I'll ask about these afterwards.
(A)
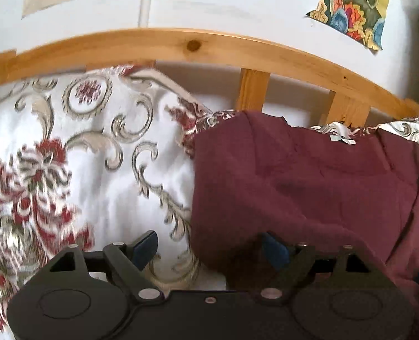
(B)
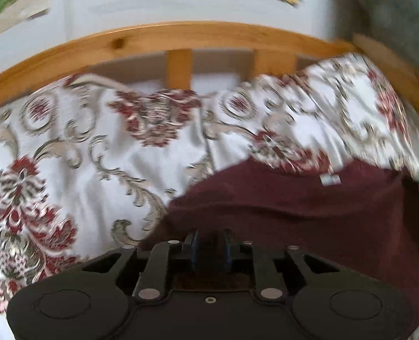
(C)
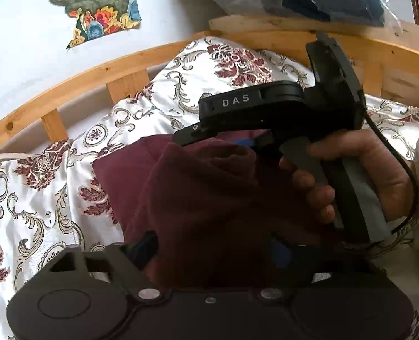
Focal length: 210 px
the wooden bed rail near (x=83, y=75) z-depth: 40.4 cm
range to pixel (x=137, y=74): 50.1 cm
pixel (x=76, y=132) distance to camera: 46.0 cm
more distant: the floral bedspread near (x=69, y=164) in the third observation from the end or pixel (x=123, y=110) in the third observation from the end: Pixel (x=123, y=110) in the third observation from the end
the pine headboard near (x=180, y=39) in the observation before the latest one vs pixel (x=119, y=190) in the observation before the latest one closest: Pixel (x=119, y=190) in the observation before the latest one
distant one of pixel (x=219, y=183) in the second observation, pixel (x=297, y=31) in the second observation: Pixel (x=297, y=31) in the second observation
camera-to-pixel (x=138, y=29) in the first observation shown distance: 25.6 cm
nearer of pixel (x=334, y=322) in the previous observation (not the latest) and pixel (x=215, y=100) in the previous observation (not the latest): Pixel (x=334, y=322) in the previous observation (not the latest)
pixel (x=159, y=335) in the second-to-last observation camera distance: 3.9 cm
